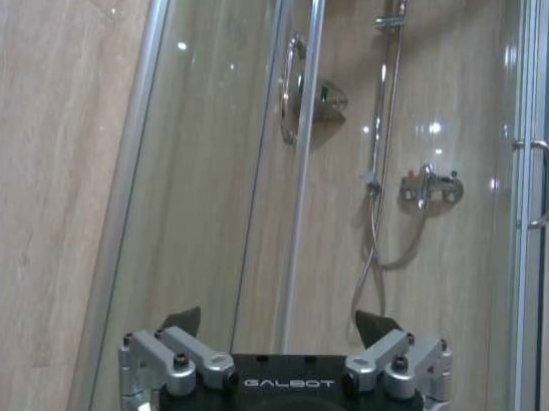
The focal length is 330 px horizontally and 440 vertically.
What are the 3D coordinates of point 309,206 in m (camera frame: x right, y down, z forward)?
(0.126, 0.002, 1.229)

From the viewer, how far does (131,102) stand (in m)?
0.69

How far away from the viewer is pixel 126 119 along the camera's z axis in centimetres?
67.9

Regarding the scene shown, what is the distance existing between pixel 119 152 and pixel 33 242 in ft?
0.67

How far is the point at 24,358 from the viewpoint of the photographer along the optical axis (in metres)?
0.52

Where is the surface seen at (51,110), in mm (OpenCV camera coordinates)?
(-388, -124, 556)

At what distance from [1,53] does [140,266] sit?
1.140 ft

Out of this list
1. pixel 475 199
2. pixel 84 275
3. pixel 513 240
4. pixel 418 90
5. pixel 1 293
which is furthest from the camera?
pixel 418 90

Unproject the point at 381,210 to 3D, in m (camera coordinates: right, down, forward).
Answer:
(0.357, 0.012, 1.123)

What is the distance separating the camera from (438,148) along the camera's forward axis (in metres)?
1.10

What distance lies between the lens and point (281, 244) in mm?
514

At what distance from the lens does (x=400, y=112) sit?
1173 millimetres

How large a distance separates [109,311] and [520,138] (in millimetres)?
872

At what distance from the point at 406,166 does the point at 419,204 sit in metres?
0.11

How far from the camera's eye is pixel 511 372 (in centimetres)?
62.7

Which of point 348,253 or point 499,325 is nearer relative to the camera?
point 499,325

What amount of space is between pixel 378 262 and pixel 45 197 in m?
0.92

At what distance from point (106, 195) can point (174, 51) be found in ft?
0.94

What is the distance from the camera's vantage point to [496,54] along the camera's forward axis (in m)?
1.08

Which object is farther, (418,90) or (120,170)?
(418,90)

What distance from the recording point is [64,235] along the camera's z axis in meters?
0.57

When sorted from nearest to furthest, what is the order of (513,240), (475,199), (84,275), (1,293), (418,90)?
1. (1,293)
2. (84,275)
3. (513,240)
4. (475,199)
5. (418,90)
